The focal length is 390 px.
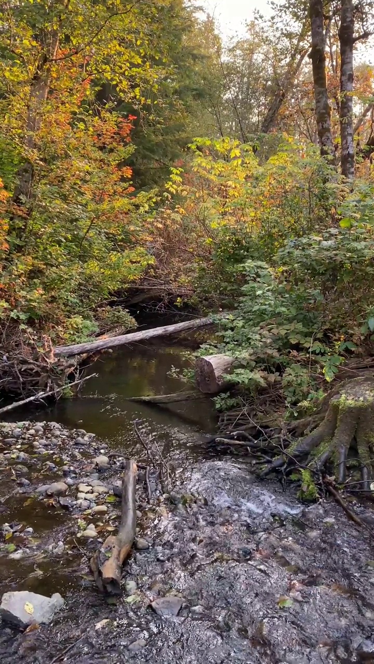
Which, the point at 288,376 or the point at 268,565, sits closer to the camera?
the point at 268,565

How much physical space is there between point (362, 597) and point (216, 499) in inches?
67.2

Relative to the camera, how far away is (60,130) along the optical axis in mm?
8523

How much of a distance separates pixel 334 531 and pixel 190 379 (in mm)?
4054

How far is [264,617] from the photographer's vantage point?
278 cm

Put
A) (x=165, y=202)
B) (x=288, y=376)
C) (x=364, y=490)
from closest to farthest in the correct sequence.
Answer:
(x=364, y=490), (x=288, y=376), (x=165, y=202)

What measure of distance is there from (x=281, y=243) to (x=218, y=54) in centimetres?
1534

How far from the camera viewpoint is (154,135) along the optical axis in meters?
15.8

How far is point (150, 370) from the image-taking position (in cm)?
996

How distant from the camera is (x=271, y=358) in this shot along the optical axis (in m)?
6.23

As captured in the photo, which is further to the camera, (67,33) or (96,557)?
(67,33)

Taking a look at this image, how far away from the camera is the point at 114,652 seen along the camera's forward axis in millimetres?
2514

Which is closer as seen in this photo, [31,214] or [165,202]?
[31,214]

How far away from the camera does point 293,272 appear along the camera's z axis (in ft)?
21.1

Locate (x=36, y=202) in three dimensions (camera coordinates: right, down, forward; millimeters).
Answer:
(-3210, -2767, 8359)

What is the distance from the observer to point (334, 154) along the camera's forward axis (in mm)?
10875

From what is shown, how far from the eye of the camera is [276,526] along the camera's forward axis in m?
3.80

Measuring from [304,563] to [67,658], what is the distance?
1938mm

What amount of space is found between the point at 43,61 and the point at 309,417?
8.97m

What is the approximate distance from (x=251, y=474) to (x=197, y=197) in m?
11.0

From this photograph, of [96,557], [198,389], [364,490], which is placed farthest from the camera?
[198,389]

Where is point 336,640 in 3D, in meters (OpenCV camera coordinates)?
(0.99, 2.04, 2.59)

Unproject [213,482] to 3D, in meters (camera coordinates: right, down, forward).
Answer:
(0.31, 1.78, 4.62)
